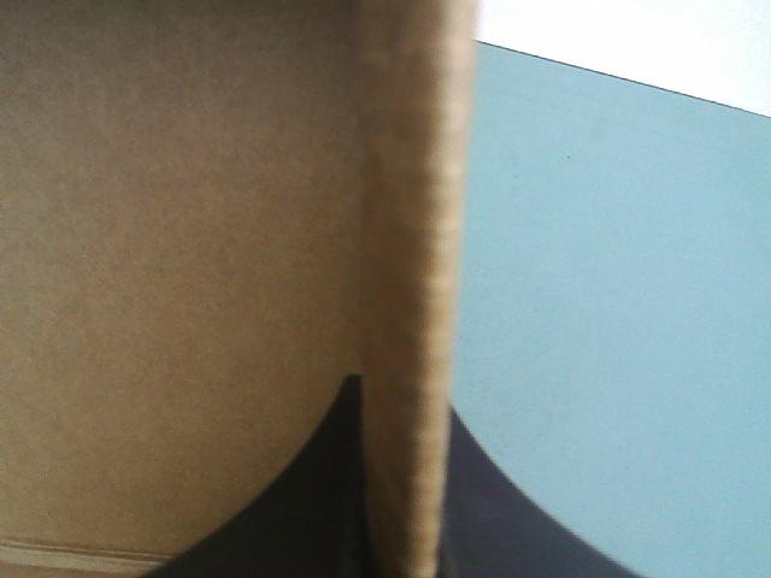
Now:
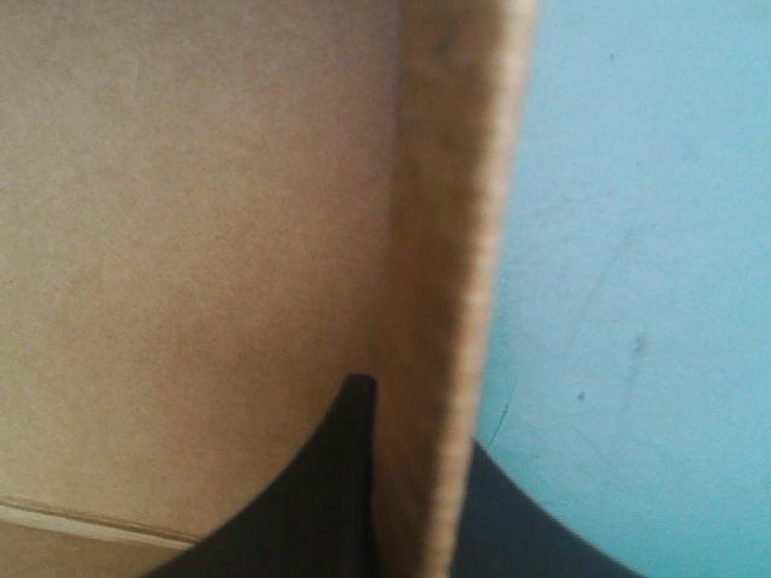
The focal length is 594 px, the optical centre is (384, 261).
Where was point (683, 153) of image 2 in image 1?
[477, 293]
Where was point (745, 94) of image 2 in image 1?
[513, 265]
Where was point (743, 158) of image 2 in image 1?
[511, 300]
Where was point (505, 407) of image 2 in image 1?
hidden
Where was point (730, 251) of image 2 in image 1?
[502, 352]
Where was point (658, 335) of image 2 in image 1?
[456, 401]
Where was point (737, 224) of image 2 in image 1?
[507, 337]
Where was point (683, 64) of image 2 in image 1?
[479, 244]
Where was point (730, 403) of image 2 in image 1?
[499, 450]
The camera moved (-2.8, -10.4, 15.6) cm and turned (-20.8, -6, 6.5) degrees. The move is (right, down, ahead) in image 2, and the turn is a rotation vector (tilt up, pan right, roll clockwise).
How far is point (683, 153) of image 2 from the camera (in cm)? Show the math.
Same point in image 1: (477, 293)
Lens distortion: small
Corrected for the turn = (477, 293) rotated by (20.8, 6, -6.5) degrees = (540, 54)
Shift in x = 540 - 683 = -143 px
Pixels from centre = 540 - 384 = 156 px
Depth = (focal length * move right - pixels from centre * move ahead) / shift = (594 * (-2.8) - 156 * 15.6) / (-143) = (-1663.2 - 2433.6) / (-143) = -4096.8 / (-143) = 28.6 cm
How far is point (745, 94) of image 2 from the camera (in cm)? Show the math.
Same point in image 1: (513, 265)
Lens distortion: small
Corrected for the turn = (513, 265) rotated by (20.8, 6, -6.5) degrees = (579, 16)
Shift in x = 579 - 745 = -166 px
Pixels from centre = 579 - 384 = 195 px
Depth = (focal length * move right - pixels from centre * move ahead) / shift = (594 * (-2.8) - 195 * 15.6) / (-166) = (-1663.2 - 3042) / (-166) = -4705.2 / (-166) = 28.3 cm
